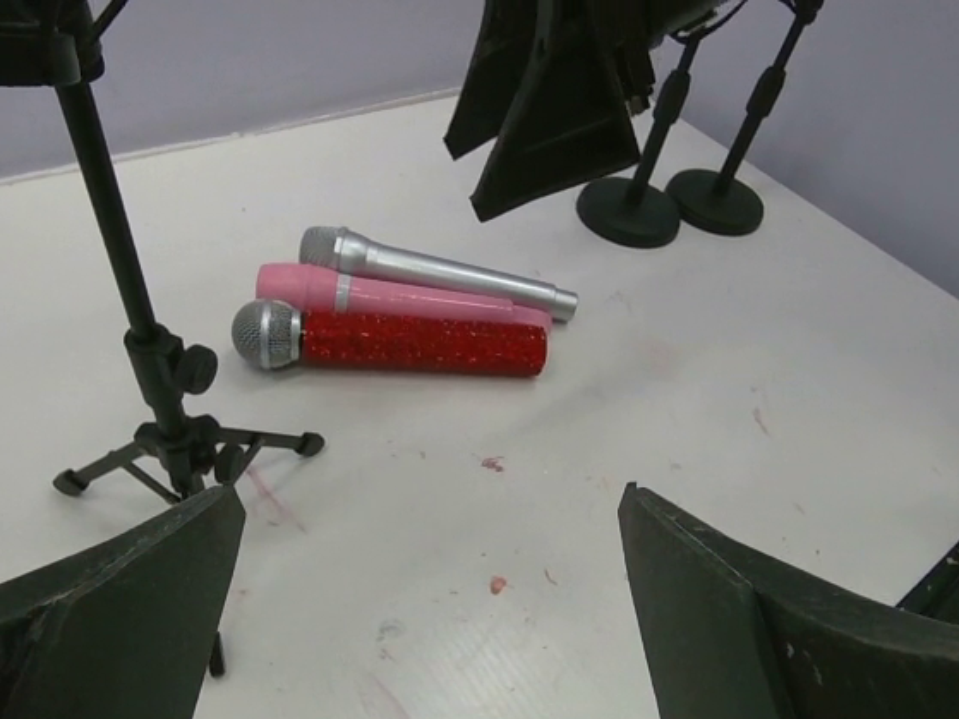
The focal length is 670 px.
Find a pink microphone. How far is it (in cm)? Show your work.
Position in the image: (309, 287)
Endpoints: (258, 283), (530, 307)
Apparent size = sqrt((530 - 258)^2 + (307 - 283)^2) = 273 px
True size: about 21.5 cm
Depth = focal length * true size / apparent size = 670 * 21.5 / 273 = 52.8 cm
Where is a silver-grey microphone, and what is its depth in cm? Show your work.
Position in the image: (328, 247)
Endpoints: (302, 239), (574, 310)
Apparent size = sqrt((574 - 302)^2 + (310 - 239)^2) = 281 px
True size: about 23.2 cm
Depth = focal length * true size / apparent size = 670 * 23.2 / 281 = 55.3 cm
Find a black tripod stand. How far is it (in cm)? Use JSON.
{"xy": [43, 42], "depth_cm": 18.1}
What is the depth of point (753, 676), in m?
0.08
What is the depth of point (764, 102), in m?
0.65
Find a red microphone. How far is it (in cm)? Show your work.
Position in the image: (275, 335)
Endpoints: (232, 333), (546, 344)
Apparent size = sqrt((546 - 232)^2 + (344 - 333)^2) = 314 px
True size: about 23.0 cm
Depth = focal length * true size / apparent size = 670 * 23.0 / 314 = 49.1 cm
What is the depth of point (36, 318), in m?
0.50
